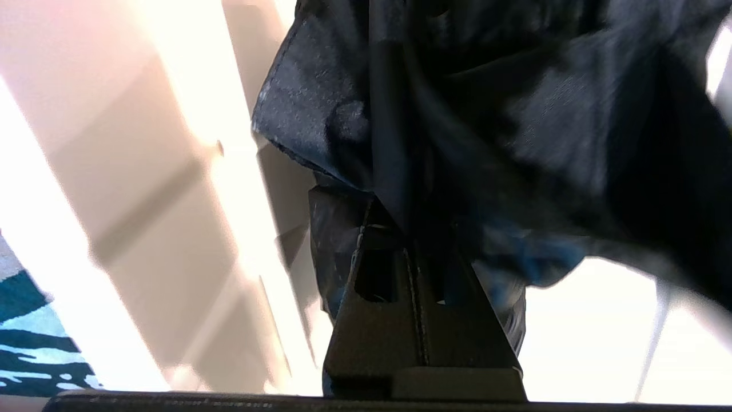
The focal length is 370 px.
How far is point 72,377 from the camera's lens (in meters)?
0.881

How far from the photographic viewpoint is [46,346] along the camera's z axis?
84.3 cm

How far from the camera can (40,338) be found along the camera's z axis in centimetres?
83.4

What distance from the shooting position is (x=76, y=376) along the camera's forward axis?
87.6 cm

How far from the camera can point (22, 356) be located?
34.28 inches

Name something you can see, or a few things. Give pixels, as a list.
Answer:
- cloth (486, 131)
